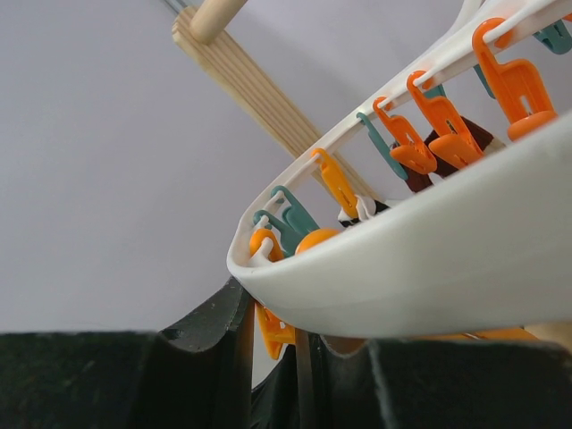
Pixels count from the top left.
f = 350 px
When the spot at pixel <109, 132> and the spot at pixel <216, 287> are compared by camera distance, the farther is the spot at pixel <216, 287>.
In this image, the depth of the spot at pixel <179, 43> is roughly 0.360m.
Of the spot at pixel <273, 47> and the spot at pixel <250, 121>, the more remote from the camera is the spot at pixel <250, 121>.
The spot at pixel <21, 296> lies at roughly 0.630m from the camera.
